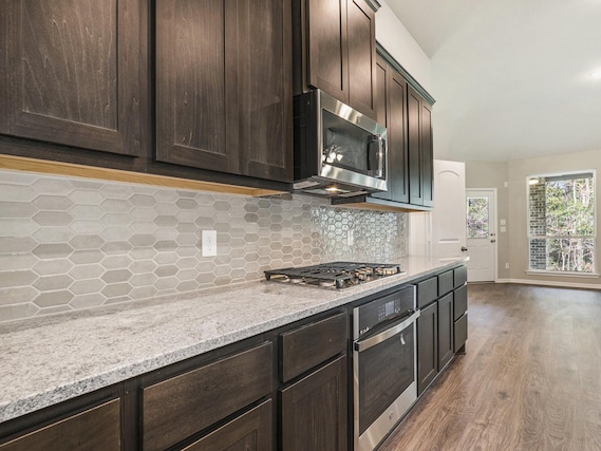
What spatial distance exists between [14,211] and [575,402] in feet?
10.7

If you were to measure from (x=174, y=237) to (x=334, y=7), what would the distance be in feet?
4.87

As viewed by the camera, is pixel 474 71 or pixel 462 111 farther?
pixel 462 111

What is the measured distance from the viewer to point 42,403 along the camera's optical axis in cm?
60

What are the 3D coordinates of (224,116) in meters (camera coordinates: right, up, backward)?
(-0.29, 0.41, -1.26)

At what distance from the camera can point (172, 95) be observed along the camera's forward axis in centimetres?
110

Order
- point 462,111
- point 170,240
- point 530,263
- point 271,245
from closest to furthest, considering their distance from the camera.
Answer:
point 170,240
point 271,245
point 462,111
point 530,263

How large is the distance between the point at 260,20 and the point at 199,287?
1207 mm

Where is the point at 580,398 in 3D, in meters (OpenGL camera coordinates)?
(1.97, -1.22, -2.26)

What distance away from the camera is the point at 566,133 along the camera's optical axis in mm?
5802

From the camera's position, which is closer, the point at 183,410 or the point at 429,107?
the point at 183,410

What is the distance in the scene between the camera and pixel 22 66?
0.80 meters

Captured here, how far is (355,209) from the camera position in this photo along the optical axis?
2705mm

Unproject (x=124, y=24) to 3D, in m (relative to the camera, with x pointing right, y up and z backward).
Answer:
(-0.52, 0.59, -0.98)

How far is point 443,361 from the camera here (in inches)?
99.9

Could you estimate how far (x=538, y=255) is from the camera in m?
6.88

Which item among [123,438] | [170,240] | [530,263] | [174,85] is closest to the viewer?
[123,438]

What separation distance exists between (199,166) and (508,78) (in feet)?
15.2

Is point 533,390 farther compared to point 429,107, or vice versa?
point 429,107

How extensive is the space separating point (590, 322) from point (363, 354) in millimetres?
4299

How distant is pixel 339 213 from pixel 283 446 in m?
1.67

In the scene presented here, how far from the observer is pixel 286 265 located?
6.58 ft

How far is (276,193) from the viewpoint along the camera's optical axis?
1727mm
